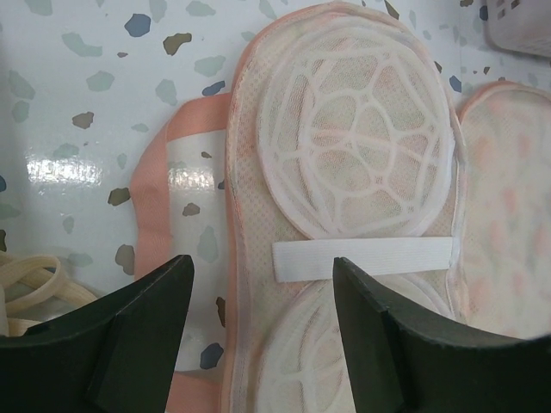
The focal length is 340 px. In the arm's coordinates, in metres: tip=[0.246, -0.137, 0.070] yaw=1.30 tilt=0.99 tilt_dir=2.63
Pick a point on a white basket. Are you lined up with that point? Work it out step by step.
White basket: pixel (519, 26)
Spot straight below the gripper: (241, 260)
Error right in the image: about 0.222 m
Error up in the image: about 0.183 m
Image right, in the arm's axes = (cos(yaw), sin(yaw)) = (cos(1.30), sin(1.30)) = (0.267, 0.964)
Image up, in the arm's axes = (-sin(yaw), cos(yaw)) = (-0.964, 0.267)
Move = error right * image right + error up * image up = 0.222 * (0.267, 0.964) + 0.183 * (-0.964, 0.267) = (-0.117, 0.263) m
New position = tip + move = (0.246, -0.137) + (-0.117, 0.263) = (0.129, 0.126) m
Distance to move = sqrt((-0.117)^2 + 0.263^2) = 0.288 m
Lined up (within 0.02 m)? 0.288 >= 0.02, so no
